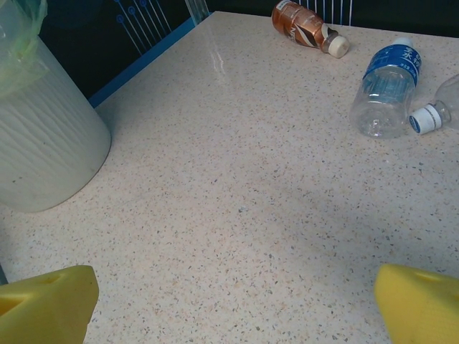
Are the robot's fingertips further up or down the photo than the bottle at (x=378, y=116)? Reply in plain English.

In the photo, the robot's fingertips appear further down.

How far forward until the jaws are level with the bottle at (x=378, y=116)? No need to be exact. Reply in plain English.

In the pointing direction, the distance still to close between the jaws and the bottle at (x=378, y=116) is 0.28 m.

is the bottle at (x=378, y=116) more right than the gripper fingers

Yep.

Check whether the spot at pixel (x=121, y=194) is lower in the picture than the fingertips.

Nope.

